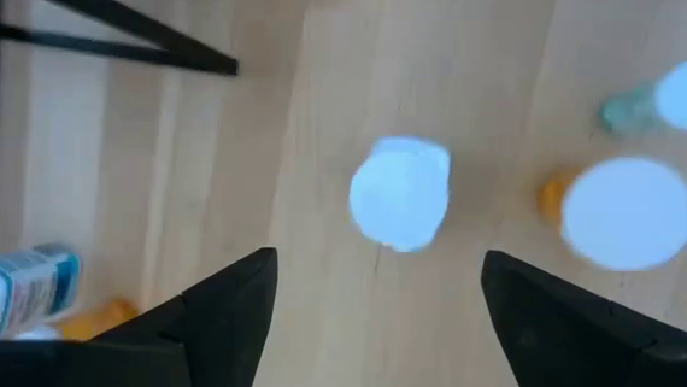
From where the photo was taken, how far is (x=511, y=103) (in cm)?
21.7

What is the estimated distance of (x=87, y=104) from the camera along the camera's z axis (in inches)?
11.17

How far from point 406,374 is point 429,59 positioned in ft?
0.64

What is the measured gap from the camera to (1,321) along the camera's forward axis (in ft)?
0.81

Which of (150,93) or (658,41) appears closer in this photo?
(658,41)

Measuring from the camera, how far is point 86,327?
0.829 ft

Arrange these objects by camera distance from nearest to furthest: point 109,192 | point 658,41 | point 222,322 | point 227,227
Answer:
point 222,322, point 658,41, point 227,227, point 109,192

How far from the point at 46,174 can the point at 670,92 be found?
0.39 meters

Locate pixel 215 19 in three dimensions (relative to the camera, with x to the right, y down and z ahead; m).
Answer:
(-0.083, -0.112, 0.254)

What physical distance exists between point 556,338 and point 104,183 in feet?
1.01

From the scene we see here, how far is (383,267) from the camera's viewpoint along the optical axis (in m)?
0.24

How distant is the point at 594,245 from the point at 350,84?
6.07 inches

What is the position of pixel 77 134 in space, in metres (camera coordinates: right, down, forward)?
(-0.197, -0.044, 0.288)

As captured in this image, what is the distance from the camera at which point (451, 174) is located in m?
0.23

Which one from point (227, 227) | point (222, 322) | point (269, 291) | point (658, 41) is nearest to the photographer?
point (222, 322)

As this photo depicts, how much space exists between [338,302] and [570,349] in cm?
19.5

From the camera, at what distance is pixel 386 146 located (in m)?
0.16

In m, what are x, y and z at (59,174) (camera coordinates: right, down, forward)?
(-0.216, -0.015, 0.296)

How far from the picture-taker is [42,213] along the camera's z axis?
0.30 meters

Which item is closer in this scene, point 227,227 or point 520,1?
point 520,1

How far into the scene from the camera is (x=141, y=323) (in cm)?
6.5

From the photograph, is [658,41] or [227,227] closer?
[658,41]

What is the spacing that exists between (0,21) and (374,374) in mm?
372
